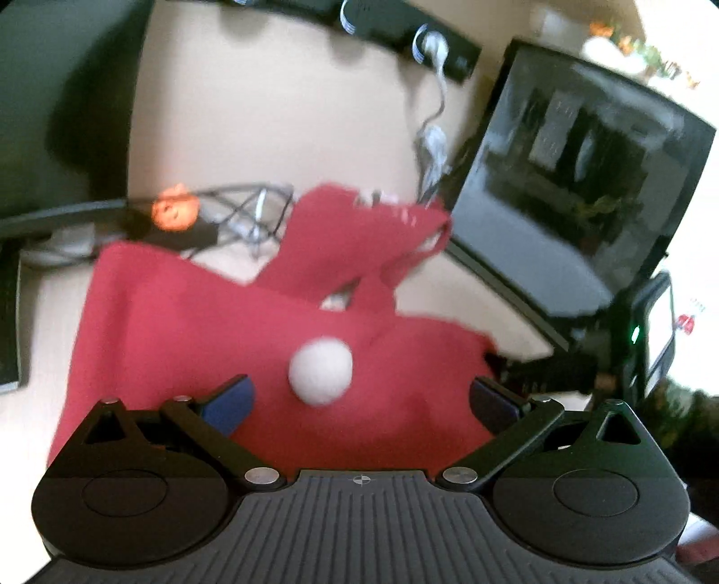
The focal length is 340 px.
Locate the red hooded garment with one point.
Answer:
[188, 324]

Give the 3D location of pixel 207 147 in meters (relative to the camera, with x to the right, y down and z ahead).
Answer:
(-0.191, -0.190, 0.356)

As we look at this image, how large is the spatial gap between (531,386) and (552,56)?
0.480 metres

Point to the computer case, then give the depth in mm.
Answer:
(579,189), 398 mm

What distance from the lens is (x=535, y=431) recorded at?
0.075m

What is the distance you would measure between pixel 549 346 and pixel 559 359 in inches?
9.32

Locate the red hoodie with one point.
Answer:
(234, 324)

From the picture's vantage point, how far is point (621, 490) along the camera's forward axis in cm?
4.5

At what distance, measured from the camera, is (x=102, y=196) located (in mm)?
207

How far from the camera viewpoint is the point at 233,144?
0.374 m

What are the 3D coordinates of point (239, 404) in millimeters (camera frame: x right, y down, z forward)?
(-46, 38, 115)

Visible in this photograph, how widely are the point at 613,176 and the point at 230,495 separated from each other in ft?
1.722

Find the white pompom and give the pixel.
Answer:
(320,371)

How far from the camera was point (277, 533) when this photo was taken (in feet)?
0.149

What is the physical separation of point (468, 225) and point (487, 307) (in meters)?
0.151

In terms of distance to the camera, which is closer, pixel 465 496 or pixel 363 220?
pixel 465 496

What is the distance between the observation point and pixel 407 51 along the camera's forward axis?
39.2 centimetres

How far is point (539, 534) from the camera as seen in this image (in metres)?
0.041

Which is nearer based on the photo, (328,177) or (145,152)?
(145,152)

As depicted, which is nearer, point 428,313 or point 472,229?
point 428,313

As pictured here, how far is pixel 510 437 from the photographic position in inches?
2.93
